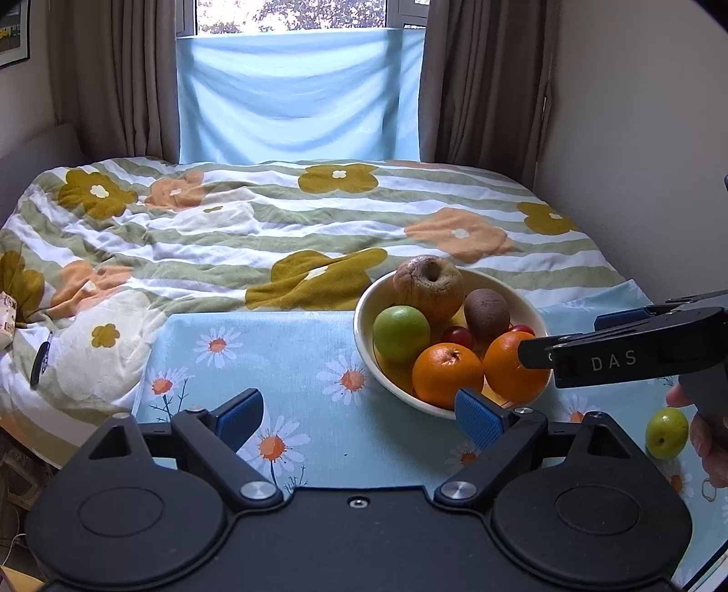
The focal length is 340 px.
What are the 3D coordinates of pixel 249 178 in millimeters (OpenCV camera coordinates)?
(-364, -458, 1026)

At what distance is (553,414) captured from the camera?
27.7 cm

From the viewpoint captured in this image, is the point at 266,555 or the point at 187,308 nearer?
the point at 266,555

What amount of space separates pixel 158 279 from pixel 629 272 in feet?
4.498

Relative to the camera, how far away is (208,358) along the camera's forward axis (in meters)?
0.317

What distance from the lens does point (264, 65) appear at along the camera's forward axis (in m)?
1.134

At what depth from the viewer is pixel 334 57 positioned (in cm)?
114.6

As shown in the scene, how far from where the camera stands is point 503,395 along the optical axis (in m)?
0.246

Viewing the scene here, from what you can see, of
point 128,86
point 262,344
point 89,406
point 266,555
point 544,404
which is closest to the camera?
point 266,555

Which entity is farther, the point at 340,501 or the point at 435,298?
the point at 435,298

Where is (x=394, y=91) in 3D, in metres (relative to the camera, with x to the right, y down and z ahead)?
(0.161, -1.008, 1.279)

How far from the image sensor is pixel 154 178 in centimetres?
107.9

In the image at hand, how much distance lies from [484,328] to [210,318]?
11.51 inches

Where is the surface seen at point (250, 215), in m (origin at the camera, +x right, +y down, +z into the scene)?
(-0.302, -0.281, 0.893)

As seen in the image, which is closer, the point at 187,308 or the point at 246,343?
the point at 246,343

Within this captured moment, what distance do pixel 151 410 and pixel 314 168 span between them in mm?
1041

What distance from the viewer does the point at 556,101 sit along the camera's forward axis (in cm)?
103.0

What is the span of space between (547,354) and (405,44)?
1.532 m

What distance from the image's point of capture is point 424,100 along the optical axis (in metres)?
1.208

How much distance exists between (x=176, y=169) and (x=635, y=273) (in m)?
1.726

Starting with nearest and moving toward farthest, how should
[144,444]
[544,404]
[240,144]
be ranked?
[144,444] < [544,404] < [240,144]

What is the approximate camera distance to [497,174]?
1.250m

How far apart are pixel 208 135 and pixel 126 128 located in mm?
406
